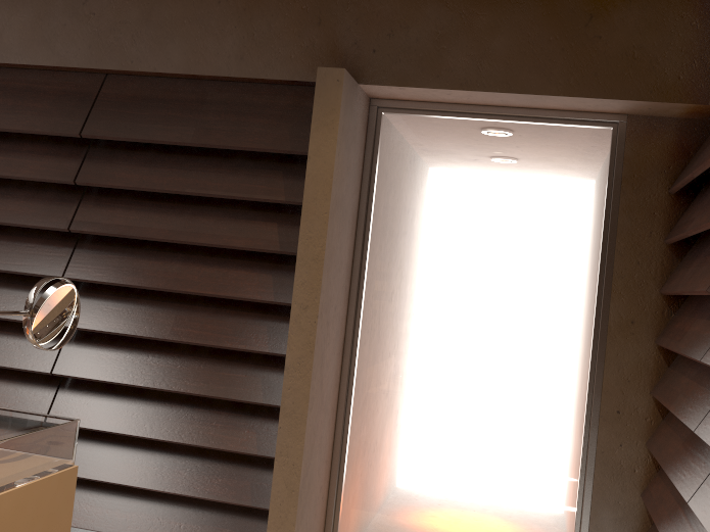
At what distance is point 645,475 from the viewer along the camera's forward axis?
135 inches

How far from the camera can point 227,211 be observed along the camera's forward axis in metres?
3.51

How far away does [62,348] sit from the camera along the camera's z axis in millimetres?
3601

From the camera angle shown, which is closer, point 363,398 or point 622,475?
point 622,475

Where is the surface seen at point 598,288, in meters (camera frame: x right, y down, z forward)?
(0.93, 0.09, 3.50)

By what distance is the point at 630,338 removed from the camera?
344cm

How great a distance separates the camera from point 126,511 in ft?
11.5

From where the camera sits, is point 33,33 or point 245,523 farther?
point 33,33

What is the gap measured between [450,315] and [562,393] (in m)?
0.52

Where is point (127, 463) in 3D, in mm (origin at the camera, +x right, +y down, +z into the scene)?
(-881, 762, 3519)

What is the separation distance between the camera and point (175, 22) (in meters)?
3.58

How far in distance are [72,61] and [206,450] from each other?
65.5 inches

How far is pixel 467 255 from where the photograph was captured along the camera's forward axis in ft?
11.8

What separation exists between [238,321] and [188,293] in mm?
219

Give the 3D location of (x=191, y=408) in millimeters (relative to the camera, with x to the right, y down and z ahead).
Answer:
(-630, 550, 3503)

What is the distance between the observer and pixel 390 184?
12.0ft

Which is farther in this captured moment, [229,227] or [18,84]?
[18,84]

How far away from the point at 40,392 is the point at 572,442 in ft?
6.88

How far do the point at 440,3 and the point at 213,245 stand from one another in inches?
49.4

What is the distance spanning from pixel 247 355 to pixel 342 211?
667 millimetres

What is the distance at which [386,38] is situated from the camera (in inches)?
134
